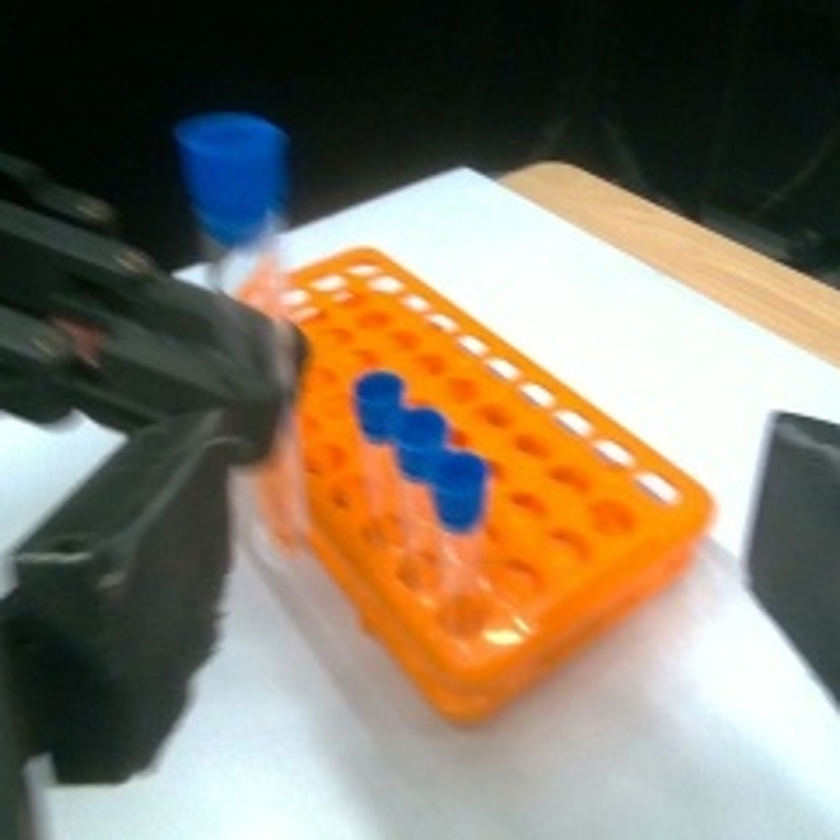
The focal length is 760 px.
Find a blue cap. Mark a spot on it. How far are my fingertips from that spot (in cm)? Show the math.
Where the fingertips would meet: at (475, 463), depth ≈ 11.2 cm
Blue cap: at (232, 145), depth ≈ 13.5 cm
Forward = object depth − fingertip depth = 13.5 − 11.2 = 2.3 cm
Right of the fingertips ≈ -4.1 cm
Down from the fingertips ≈ -5.5 cm
Distance = √(forward² + right² + down²) = √(2.3² + (-4.1)² + (-5.5)²) = 7.2 cm
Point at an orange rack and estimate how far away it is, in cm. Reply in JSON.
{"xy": [600, 512], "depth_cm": 28.2}
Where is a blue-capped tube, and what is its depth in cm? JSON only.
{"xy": [376, 386], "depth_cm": 23.0}
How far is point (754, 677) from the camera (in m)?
0.277
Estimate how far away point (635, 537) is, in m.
0.267
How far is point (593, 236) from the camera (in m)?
0.513
